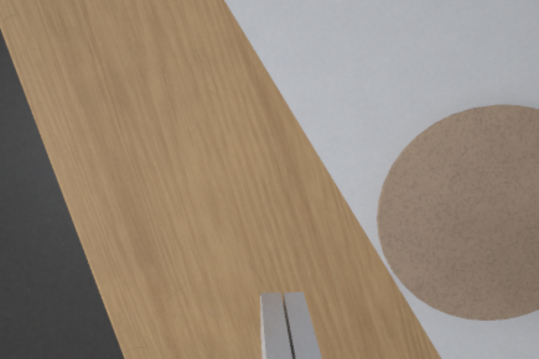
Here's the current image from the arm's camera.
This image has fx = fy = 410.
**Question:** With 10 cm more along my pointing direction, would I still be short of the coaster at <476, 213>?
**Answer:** No

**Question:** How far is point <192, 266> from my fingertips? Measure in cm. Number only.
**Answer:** 8.4

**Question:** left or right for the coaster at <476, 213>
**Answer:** right

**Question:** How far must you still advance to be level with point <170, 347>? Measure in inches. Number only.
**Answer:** 2.7

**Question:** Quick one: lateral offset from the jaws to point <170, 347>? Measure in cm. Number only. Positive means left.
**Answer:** 4.5

